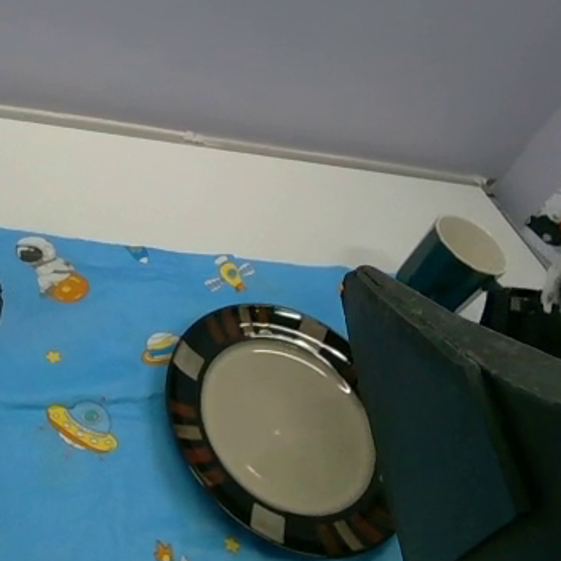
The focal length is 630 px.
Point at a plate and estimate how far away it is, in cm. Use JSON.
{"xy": [264, 406], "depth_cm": 52.2}
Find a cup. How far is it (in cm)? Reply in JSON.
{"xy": [456, 262], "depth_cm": 60.9}
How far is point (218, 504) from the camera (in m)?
0.433
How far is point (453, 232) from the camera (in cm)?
64.0
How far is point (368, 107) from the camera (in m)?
0.853
